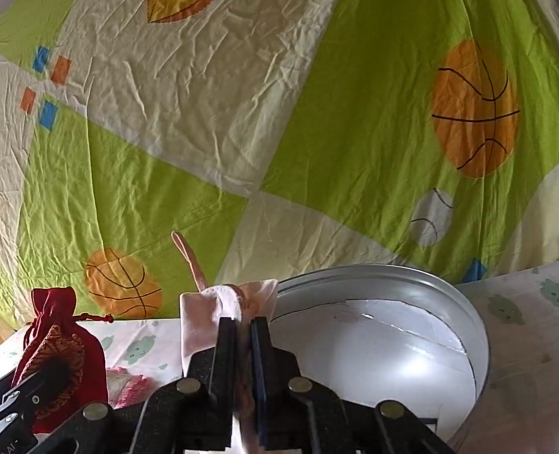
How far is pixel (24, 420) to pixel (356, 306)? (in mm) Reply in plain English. They're about 351 mm apart.
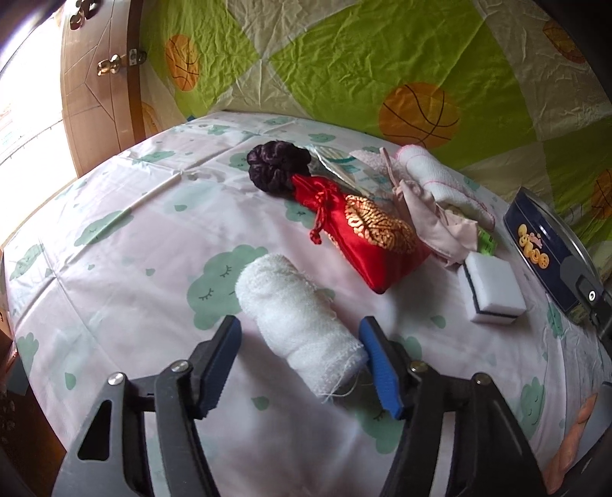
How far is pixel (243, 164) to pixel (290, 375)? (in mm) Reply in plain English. They're about 238 mm apart.
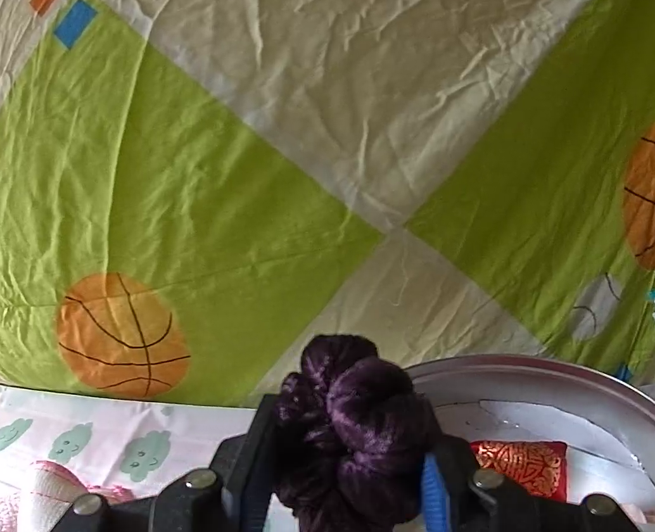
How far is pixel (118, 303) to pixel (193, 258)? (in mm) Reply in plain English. They're about 86 mm apart.
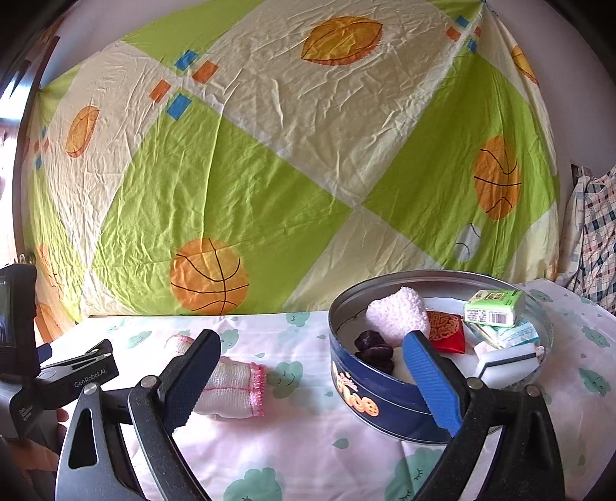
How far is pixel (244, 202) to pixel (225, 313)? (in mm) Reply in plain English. They're about 203 mm apart.
